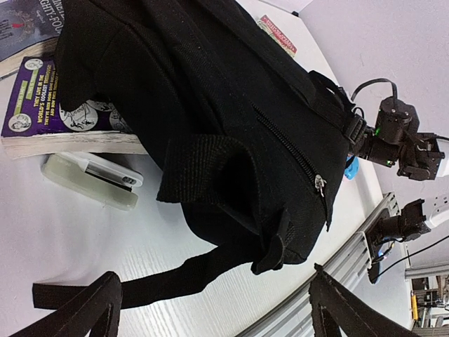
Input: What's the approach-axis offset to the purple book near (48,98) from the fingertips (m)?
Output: 0.14 m
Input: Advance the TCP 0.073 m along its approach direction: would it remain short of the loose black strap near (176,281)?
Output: no
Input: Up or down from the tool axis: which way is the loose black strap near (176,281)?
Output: down
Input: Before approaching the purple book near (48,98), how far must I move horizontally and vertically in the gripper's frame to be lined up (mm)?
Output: left: 174 mm / up: 64 mm
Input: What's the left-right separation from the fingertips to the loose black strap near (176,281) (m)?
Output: left: 0.03 m
